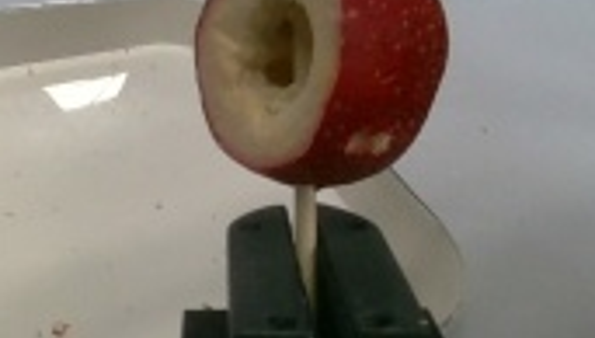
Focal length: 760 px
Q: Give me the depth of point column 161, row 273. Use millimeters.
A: ~198 millimeters
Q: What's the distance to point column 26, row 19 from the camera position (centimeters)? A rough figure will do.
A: ~23 centimeters
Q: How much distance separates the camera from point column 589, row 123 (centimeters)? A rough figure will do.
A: ~34 centimeters
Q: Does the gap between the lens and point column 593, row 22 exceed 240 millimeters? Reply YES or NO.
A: YES
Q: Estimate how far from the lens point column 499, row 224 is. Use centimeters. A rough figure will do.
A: ~27 centimeters
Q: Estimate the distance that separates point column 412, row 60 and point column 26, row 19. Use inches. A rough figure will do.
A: ~7 inches
